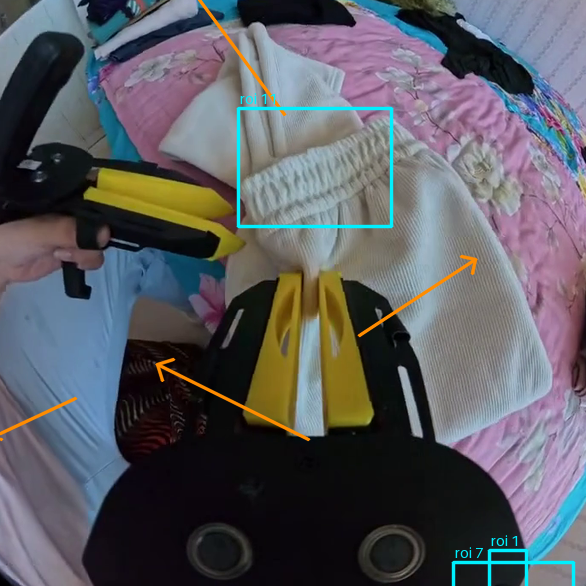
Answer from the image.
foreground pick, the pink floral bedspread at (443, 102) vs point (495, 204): Point (495, 204).
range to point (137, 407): 0.32 m.
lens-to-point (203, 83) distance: 0.32 m.
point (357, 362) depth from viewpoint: 0.07 m.
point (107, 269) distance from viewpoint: 0.29 m.
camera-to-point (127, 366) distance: 0.37 m.
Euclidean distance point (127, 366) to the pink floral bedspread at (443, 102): 0.83 m.
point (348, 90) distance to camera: 0.34 m.
